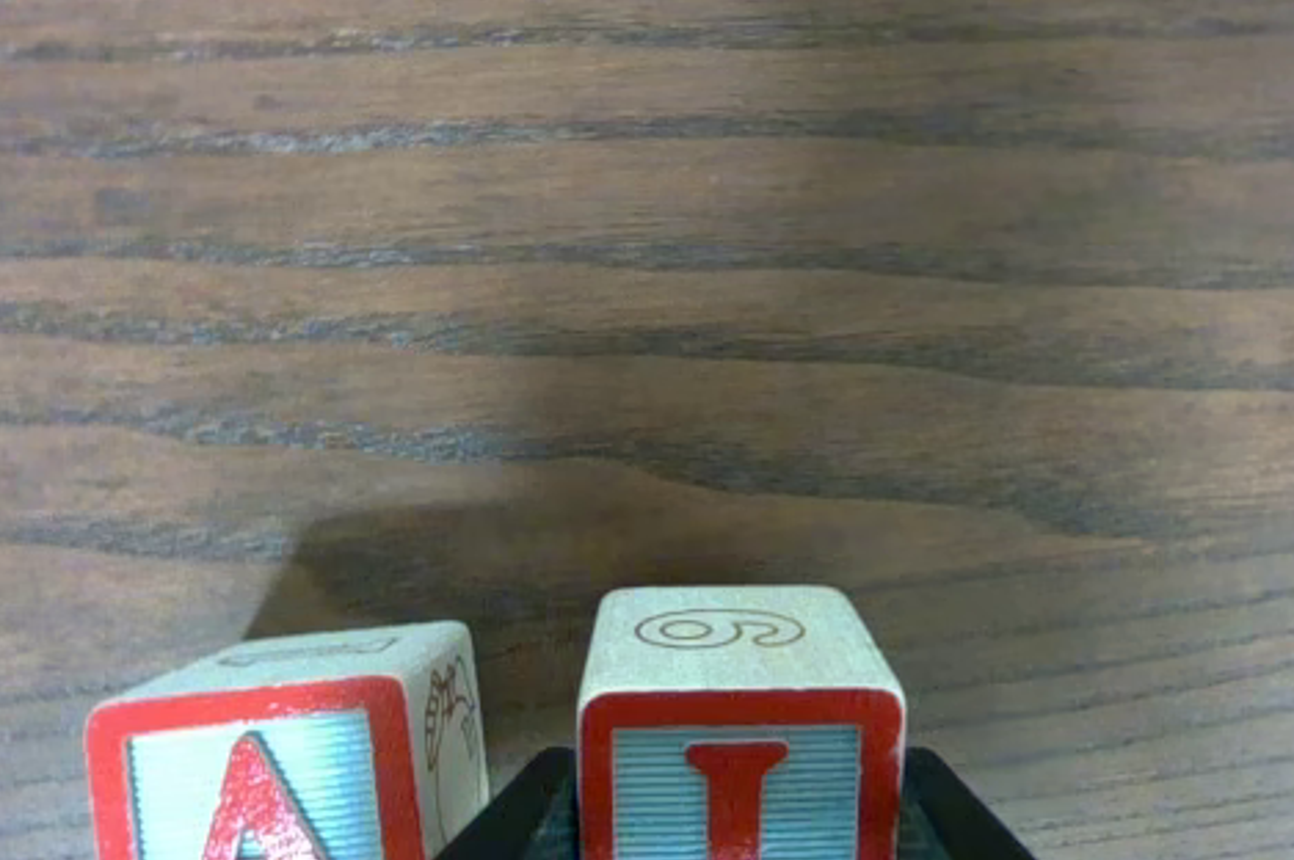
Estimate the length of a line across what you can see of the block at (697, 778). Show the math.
Physical size ≈ 2.9 cm
Edges: (580, 778), (898, 778)
Size in the image = 898 − 580 = 318 px
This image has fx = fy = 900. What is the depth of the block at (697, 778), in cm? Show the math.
Distance from the camera = focal length × physical size ÷ size in the image = 900 × 2.9 ÷ 318 = 8.2 cm
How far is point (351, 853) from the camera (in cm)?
8.4
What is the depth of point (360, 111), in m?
0.11
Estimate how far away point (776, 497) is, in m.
0.12
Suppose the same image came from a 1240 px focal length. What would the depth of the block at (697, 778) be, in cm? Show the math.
Distance from the camera = focal length × physical size ÷ size in the image = 1240 × 2.9 ÷ 318 = 11.3 cm
